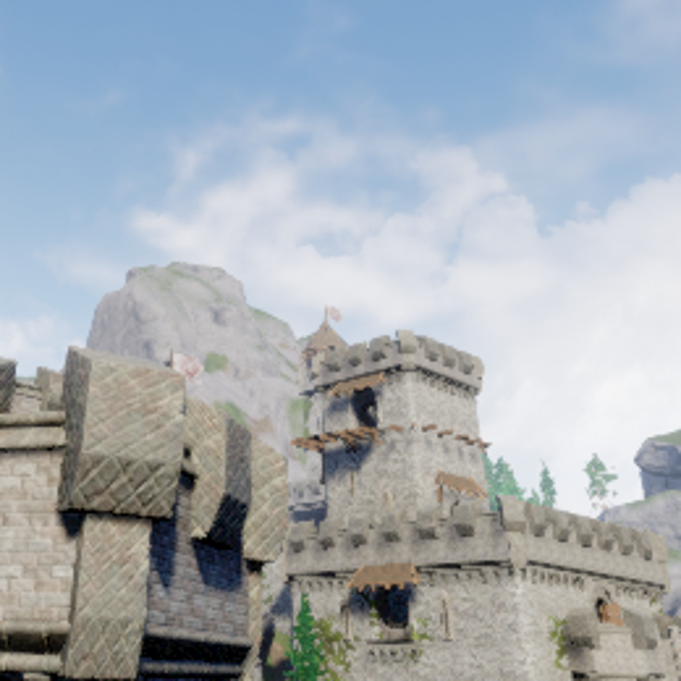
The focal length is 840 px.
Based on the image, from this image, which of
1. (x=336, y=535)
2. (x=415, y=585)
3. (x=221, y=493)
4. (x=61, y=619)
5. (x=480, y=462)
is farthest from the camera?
(x=480, y=462)

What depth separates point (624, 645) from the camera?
5992 cm

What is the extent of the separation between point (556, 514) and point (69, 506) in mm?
55578

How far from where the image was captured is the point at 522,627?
58.1 meters

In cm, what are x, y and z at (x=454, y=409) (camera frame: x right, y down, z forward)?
(928, 531, 7826)

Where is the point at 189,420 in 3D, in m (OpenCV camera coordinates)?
(-2.42, 1.18, 13.43)

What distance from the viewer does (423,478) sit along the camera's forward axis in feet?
237

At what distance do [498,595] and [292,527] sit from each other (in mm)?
17718

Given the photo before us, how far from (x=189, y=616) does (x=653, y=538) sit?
220ft

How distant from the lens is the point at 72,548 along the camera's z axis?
1070cm

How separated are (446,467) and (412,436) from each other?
4378 millimetres

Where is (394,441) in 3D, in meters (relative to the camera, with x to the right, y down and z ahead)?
(3.84, 7.65, 73.96)

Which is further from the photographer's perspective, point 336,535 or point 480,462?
point 480,462

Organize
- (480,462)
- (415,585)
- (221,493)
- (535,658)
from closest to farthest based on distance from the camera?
(221,493), (535,658), (415,585), (480,462)

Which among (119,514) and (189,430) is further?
(189,430)

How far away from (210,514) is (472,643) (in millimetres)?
50498

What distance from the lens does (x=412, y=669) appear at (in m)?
62.4

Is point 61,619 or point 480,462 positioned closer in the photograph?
point 61,619

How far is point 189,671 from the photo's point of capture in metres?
12.7

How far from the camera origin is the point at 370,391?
256ft

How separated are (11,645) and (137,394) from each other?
10.6ft

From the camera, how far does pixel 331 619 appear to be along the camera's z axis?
67507 mm

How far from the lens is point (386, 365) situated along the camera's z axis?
75.5 meters
